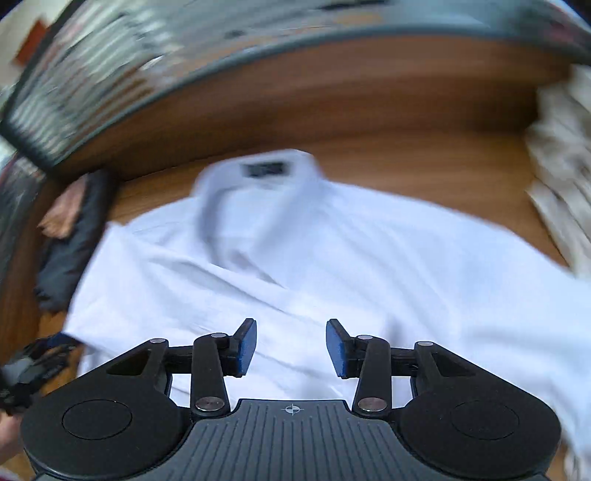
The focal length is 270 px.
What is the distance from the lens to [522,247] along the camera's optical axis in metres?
0.178

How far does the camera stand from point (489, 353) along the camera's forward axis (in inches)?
6.16

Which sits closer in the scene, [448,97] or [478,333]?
[478,333]

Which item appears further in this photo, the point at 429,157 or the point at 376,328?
the point at 429,157

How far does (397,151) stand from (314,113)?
0.370 feet

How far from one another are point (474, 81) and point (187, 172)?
1.337 feet

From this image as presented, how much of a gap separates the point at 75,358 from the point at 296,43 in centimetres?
49.5

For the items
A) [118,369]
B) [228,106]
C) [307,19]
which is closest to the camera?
[118,369]

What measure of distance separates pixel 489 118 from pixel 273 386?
1.265 feet

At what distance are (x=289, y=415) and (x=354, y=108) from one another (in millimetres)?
334

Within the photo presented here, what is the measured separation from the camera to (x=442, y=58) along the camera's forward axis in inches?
8.26

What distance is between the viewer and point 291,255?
255 mm

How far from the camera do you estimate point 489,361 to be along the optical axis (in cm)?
15.4

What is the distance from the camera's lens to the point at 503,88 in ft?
0.680

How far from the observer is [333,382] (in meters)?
0.202

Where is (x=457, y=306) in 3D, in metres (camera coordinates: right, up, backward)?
(0.126, -0.039, -0.188)

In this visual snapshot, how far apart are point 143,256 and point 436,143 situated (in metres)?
0.378

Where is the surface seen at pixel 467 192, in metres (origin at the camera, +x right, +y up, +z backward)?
(0.175, 0.065, -0.237)

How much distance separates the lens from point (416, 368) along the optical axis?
0.255 feet

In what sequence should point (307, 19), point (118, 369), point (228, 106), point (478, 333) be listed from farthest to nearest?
1. point (228, 106)
2. point (307, 19)
3. point (478, 333)
4. point (118, 369)

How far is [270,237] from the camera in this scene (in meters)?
0.255

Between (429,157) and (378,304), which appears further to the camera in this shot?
(429,157)

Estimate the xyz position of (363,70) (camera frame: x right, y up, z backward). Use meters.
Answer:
(0.076, 0.209, -0.253)
